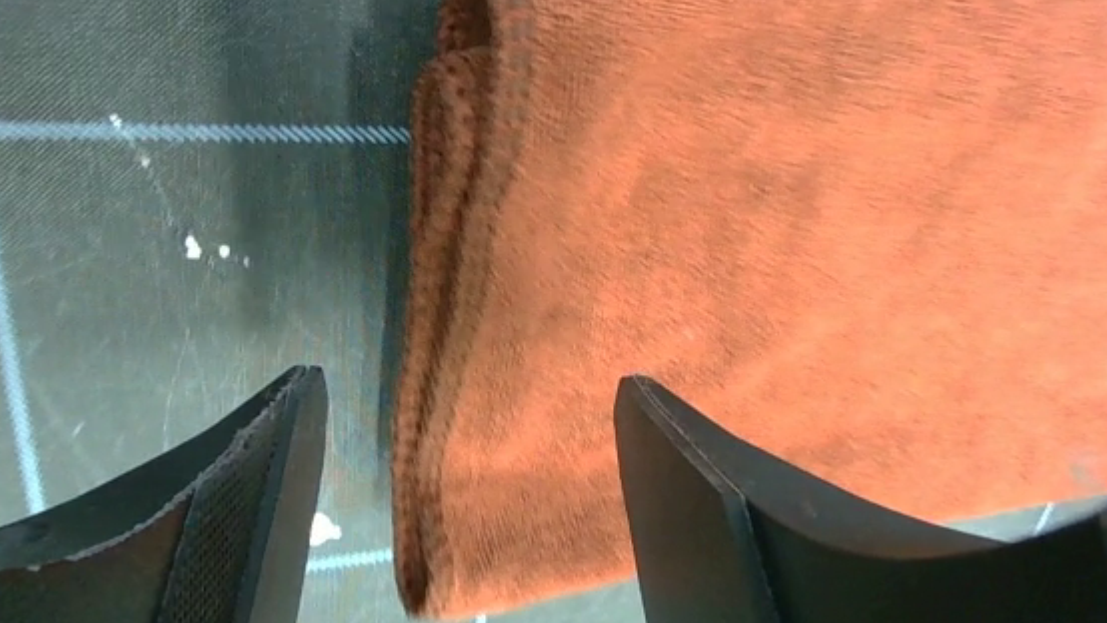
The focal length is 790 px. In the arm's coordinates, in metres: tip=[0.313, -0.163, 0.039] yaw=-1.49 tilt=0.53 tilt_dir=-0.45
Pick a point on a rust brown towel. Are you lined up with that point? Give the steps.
Rust brown towel: pixel (786, 176)
Going straight down, the gripper lands at: (458, 367)
Gap right in the picture ≈ 0.072 m
Gap up in the picture ≈ 0.032 m
Picture right, in the arm's axes = (cos(yaw), sin(yaw)) = (cos(-1.49), sin(-1.49)) = (0.081, -0.997)
Picture up, in the arm's axes = (-sin(yaw), cos(yaw)) = (0.997, 0.081)
Move = gap right · picture right + gap up · picture up = 0.072 · (0.081, -0.997) + 0.032 · (0.997, 0.081) = (0.038, -0.069) m
Goal = tip + move = (0.313, -0.163) + (0.038, -0.069) = (0.351, -0.232) m
Length of the move = √(0.038² + (-0.069)²) = 0.079 m
Lined up (within 0.02 m)? 0.079 ≥ 0.02, so no
